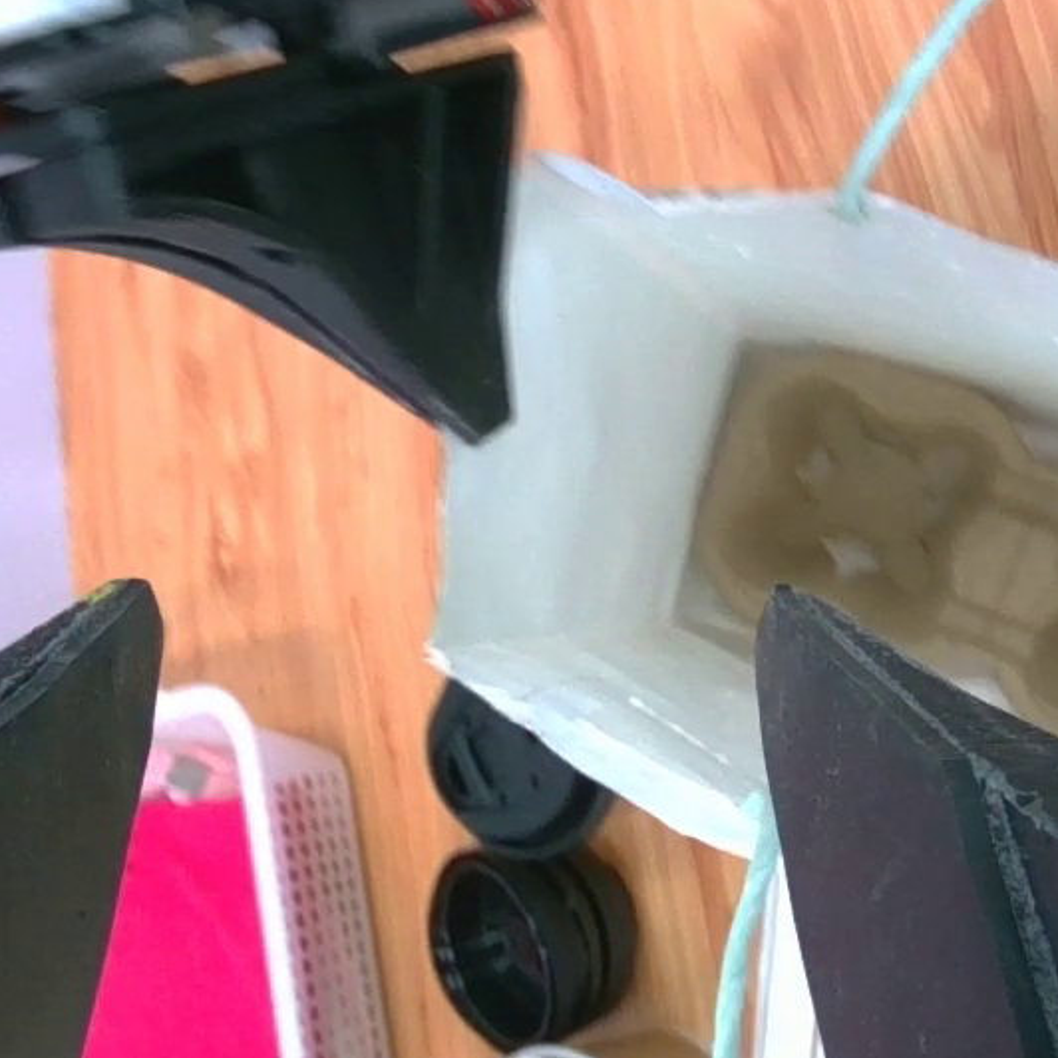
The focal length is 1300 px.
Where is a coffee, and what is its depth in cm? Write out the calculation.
Pixel: (504, 764)
Endpoints: (428, 730), (580, 845)
Size in pixels = sqrt((580 - 428)^2 + (845 - 730)^2) = 191 px
Actual size: about 7.8 cm
Distance = focal length * actual size / size in pixels = 1300 * 7.8 / 191 = 53.1 cm
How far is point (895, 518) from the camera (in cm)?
47.7
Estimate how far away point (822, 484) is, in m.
0.487
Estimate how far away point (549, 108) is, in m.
0.659
